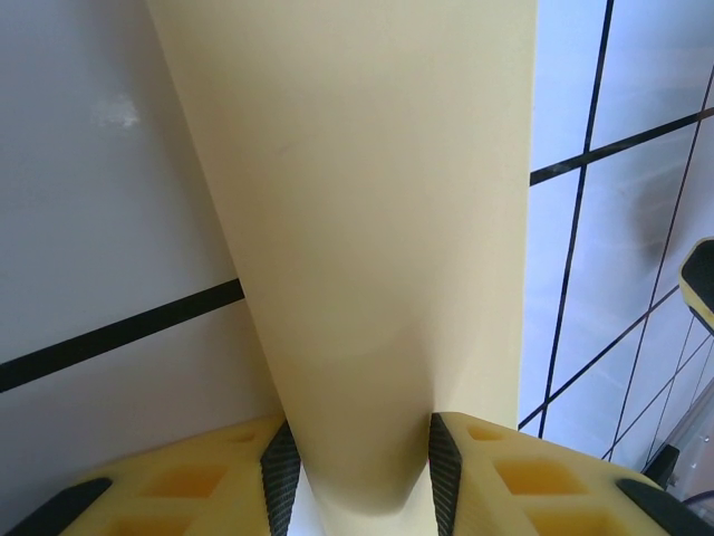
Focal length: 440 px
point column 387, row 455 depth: 99 millimeters
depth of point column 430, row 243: 93 millimeters
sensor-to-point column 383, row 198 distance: 81 millimeters
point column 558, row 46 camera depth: 109 millimeters
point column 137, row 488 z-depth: 62 millimeters
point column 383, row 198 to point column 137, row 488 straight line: 60 millimeters
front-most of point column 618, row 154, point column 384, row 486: point column 384, row 486
